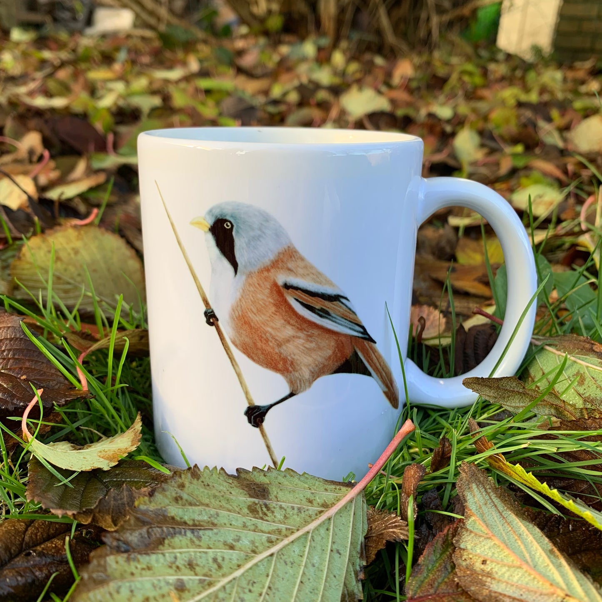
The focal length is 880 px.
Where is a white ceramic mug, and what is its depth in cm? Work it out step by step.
Location: (297, 290)
Edges: (231, 468), (358, 131)
Apparent size = sqrt((358 - 231)^2 + (468 - 131)^2) = 360 px
Physical size ≈ 9.6 cm
Depth = focal length * physical size / apparent size = 880 * 9.6 / 360 = 23.5 cm
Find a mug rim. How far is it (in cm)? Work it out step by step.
Location: (276, 138)
Edges: (138, 135), (420, 140)
Apparent size = sqrt((420 - 138)^2 + (140 - 135)^2) = 282 px
Physical size ≈ 8.8 cm
Depth = focal length * physical size / apparent size = 880 * 8.8 / 282 = 27.5 cm
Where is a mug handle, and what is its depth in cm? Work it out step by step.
Location: (516, 288)
Edges: (473, 401), (489, 188)
Apparent size = sqrt((489 - 473)^2 + (401 - 188)^2) = 214 px
Physical size ≈ 6.2 cm
Depth = focal length * physical size / apparent size = 880 * 6.2 / 214 = 25.5 cm
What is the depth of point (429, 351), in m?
0.289
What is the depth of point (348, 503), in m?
0.220
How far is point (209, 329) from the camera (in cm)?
23.3
